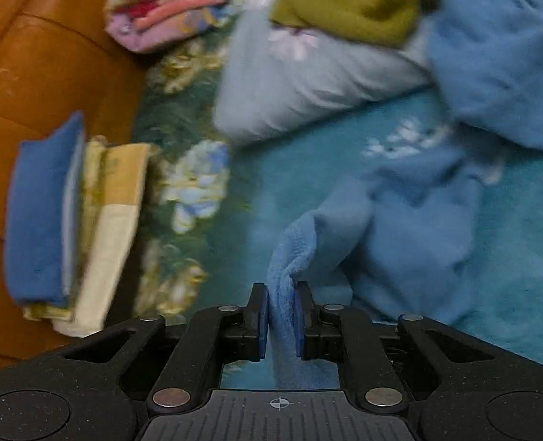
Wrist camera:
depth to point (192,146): 0.779 m
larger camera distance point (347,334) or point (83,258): point (83,258)
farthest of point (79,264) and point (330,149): point (79,264)
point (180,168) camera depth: 0.780 m
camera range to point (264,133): 0.570 m
